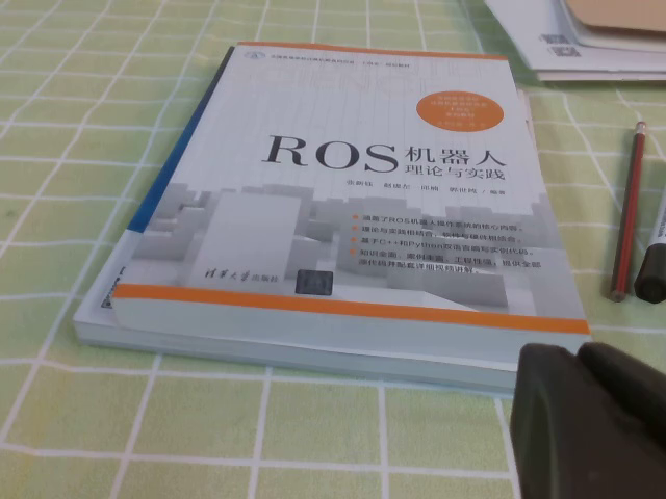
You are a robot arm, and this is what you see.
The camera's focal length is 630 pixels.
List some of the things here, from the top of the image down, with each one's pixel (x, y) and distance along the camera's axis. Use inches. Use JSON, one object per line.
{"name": "white ROS book", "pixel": [541, 31], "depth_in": 20.6}
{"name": "white ROS book", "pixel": [369, 212], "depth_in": 11.8}
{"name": "red pencil", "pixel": [619, 284], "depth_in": 12.4}
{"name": "black marker pen", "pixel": [649, 285], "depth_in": 12.2}

